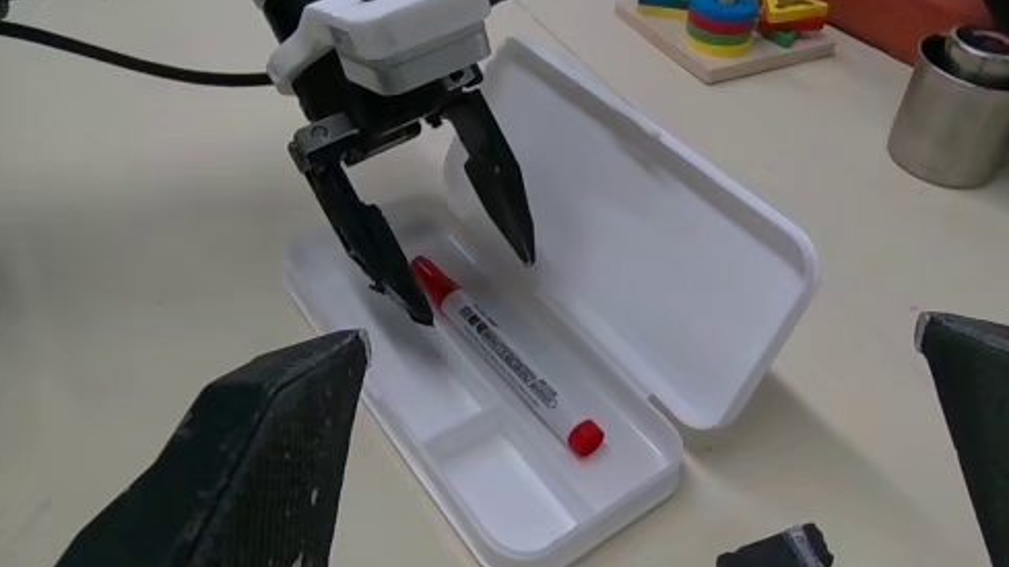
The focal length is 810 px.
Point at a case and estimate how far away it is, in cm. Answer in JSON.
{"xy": [659, 302], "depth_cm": 33.2}
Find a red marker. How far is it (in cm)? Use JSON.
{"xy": [471, 322], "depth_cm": 36.0}
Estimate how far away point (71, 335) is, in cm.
34.3
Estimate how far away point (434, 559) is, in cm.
28.3
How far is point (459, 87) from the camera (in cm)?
31.7
